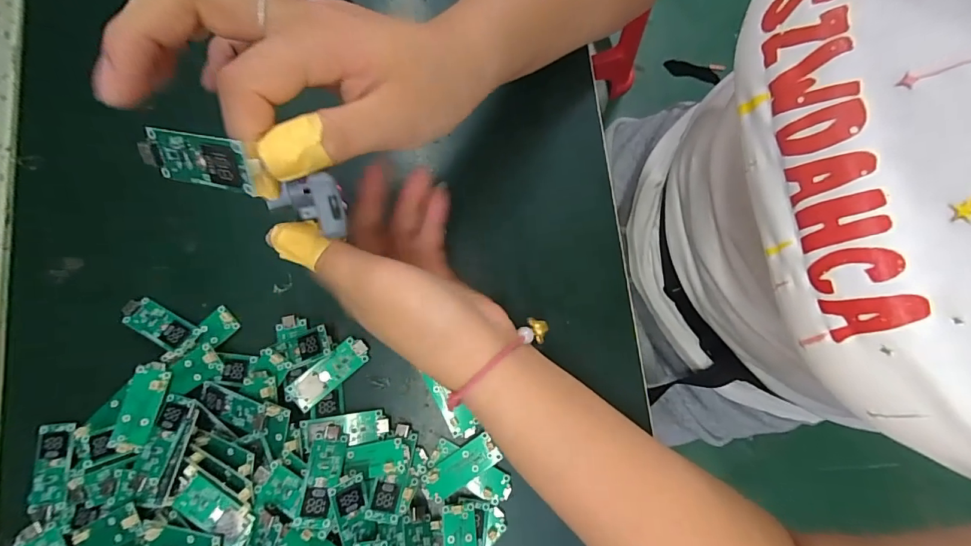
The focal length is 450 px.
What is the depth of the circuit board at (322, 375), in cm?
27.1
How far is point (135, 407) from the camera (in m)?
0.259
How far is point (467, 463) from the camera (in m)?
0.262
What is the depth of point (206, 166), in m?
0.156
